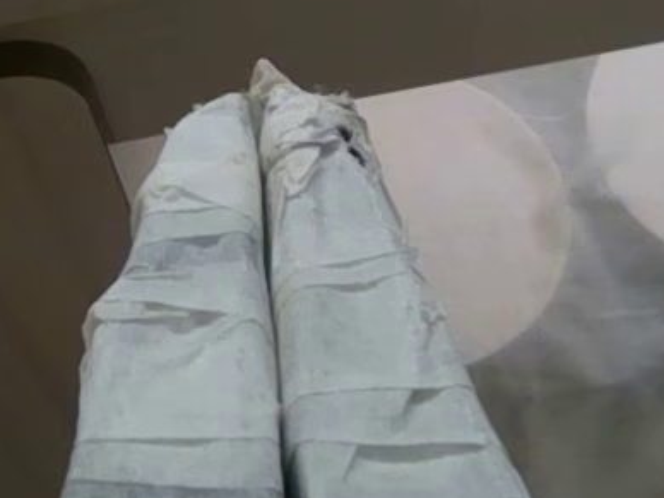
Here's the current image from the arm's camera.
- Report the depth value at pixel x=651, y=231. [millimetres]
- 735 millimetres.
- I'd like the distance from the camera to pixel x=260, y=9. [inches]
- 13.7 inches.
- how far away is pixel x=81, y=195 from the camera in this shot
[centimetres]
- 40.6 centimetres.
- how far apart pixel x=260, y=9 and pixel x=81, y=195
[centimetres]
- 11.0 centimetres.
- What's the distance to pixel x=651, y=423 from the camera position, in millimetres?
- 760 millimetres.
